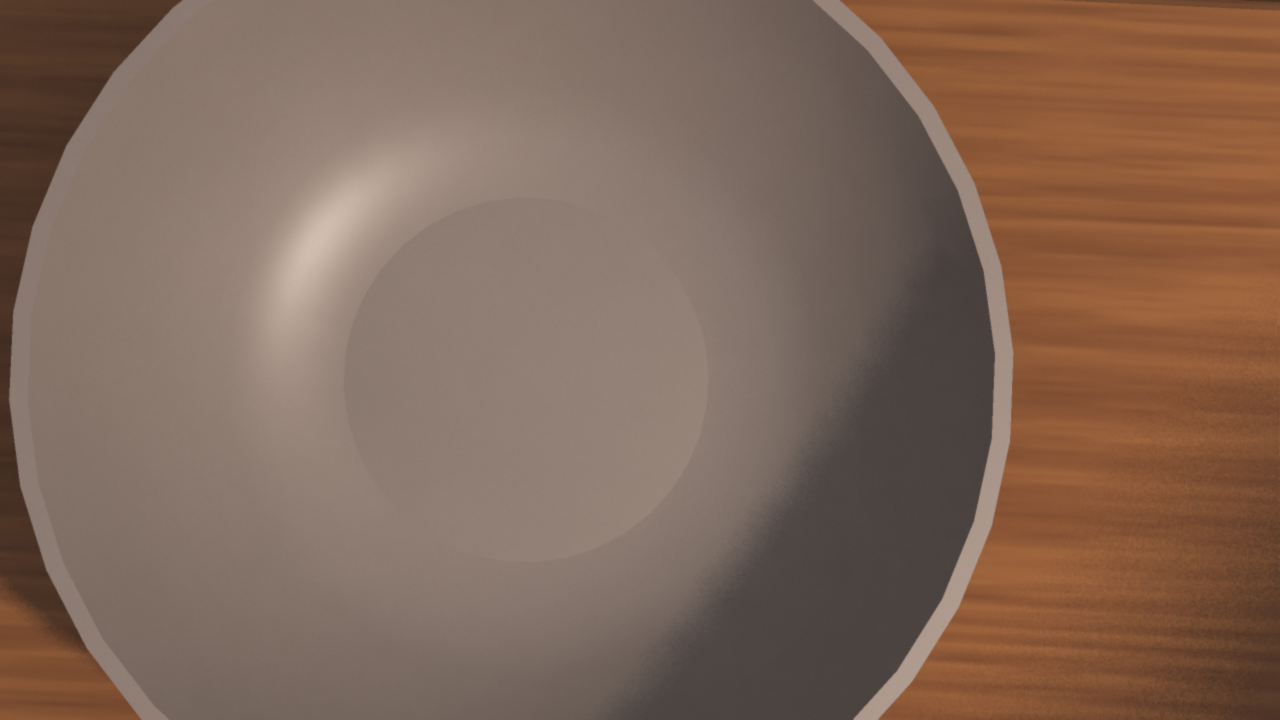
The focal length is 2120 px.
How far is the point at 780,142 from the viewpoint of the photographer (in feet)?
1.241

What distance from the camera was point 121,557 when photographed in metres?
0.360

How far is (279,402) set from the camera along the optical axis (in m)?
0.391

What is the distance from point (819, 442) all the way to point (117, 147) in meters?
0.134

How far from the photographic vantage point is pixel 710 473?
393mm

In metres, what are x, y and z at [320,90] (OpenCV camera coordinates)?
(-0.057, -0.048, 0.378)

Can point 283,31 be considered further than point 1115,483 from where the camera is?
No

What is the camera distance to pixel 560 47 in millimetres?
381

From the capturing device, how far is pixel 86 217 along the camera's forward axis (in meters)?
0.355

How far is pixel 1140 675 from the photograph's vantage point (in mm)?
397

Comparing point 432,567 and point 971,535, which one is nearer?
point 971,535

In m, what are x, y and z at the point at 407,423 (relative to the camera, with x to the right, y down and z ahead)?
(-0.043, 0.012, 0.394)

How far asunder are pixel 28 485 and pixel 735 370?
0.128 metres

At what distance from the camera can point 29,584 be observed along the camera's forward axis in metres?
0.397

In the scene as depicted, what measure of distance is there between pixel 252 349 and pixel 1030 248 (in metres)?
0.146

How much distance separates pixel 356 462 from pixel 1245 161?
0.579ft

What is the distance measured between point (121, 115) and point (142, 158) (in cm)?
1.2

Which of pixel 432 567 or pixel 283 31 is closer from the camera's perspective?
pixel 283 31

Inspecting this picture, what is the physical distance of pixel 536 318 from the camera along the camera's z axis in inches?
15.52

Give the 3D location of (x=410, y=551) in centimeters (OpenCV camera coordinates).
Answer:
(-4.3, 3.6, 39.3)

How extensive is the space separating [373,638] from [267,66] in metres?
0.104
